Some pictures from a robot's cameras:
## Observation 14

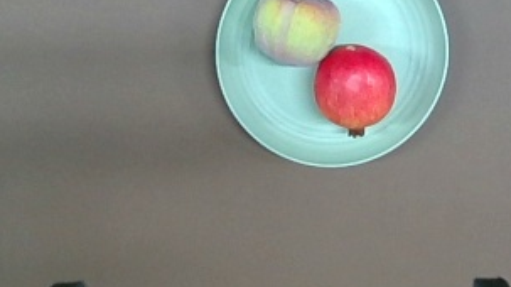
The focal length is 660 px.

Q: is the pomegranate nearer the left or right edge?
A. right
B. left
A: A. right
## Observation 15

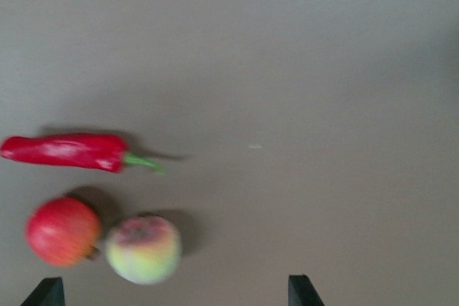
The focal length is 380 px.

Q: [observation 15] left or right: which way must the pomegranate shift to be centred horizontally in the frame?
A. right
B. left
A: A. right
